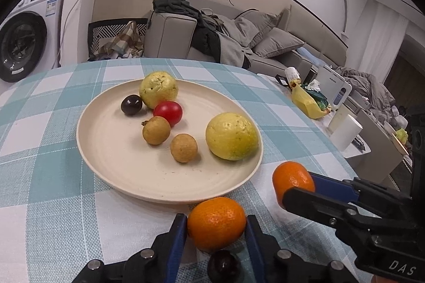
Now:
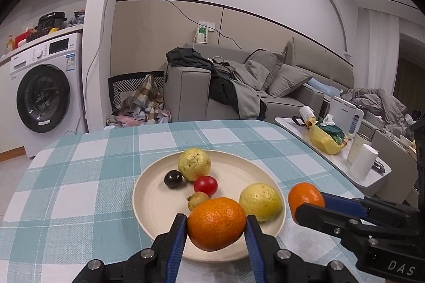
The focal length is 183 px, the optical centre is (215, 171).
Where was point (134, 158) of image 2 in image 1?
[95, 88]
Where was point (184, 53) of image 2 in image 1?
[172, 0]
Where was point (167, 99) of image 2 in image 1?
[147, 46]
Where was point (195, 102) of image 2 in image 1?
[175, 49]
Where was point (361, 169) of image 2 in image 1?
[342, 139]
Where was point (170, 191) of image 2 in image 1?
[126, 119]
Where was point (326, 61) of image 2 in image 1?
[320, 36]
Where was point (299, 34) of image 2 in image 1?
[298, 4]
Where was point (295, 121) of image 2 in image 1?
[278, 80]
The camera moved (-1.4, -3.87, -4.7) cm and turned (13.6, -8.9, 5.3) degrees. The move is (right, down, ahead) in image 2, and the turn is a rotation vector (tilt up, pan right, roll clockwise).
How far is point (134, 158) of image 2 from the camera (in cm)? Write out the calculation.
In image 1: (95, 88)
Lens distortion: too large to triangulate
Depth by eye ≈ 35.8 cm
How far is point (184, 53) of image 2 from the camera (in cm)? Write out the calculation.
In image 1: (172, 0)
Lens distortion: too large to triangulate
Depth by eye ≈ 116.8 cm
